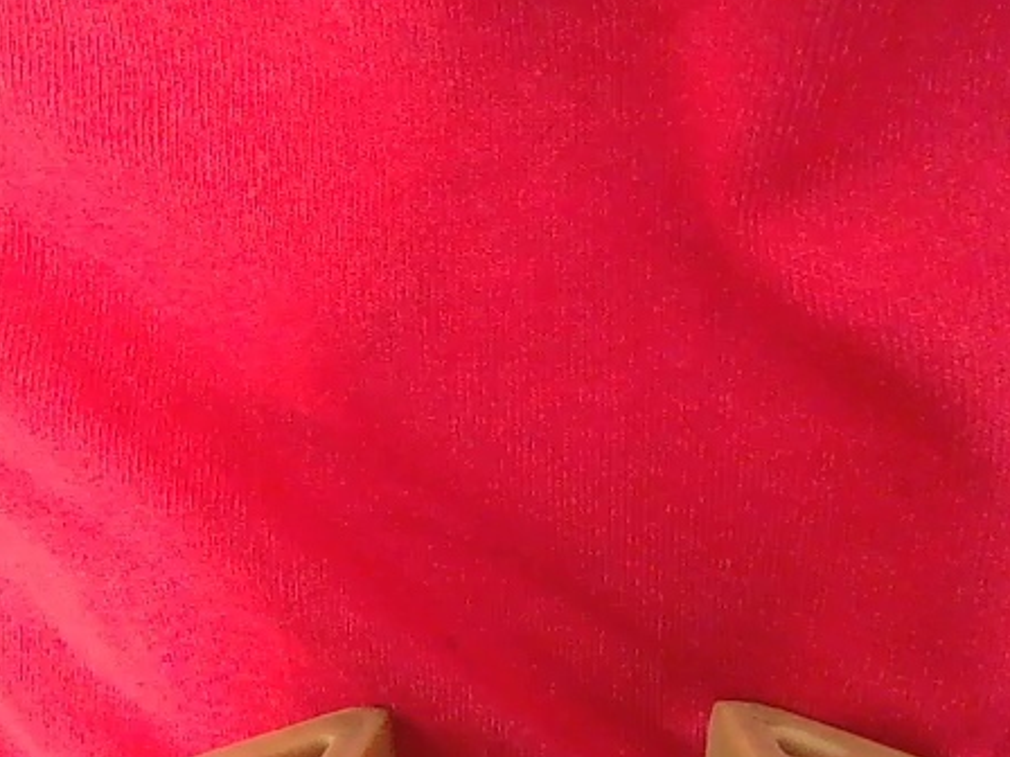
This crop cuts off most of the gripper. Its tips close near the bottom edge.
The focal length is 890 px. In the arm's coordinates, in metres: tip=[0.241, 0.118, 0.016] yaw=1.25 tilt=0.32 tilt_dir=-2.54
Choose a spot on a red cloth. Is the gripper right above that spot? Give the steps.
Red cloth: at (546, 321)
Going straight down, the gripper lands at: (555, 747)
Offset right in the picture ~ -0.001 m
Offset up in the picture ~ 0.045 m
Picture right, in the arm's axes = (cos(yaw), sin(yaw)) = (cos(1.25), sin(1.25)) = (0.315, 0.949)
Picture up, in the arm's axes = (-sin(yaw), cos(yaw)) = (-0.949, 0.315)
Move = offset right * picture right + offset up * picture up = -0.001 * (0.315, 0.949) + 0.045 * (-0.949, 0.315) = (-0.043, 0.013) m
New position = tip + move = (0.241, 0.118) + (-0.043, 0.013) = (0.198, 0.131) m
Length of the move = sqrt((-0.043)**2 + 0.013**2) = 0.045 m
Lined up (within 0.02 m)? 0.045 >= 0.02, so no
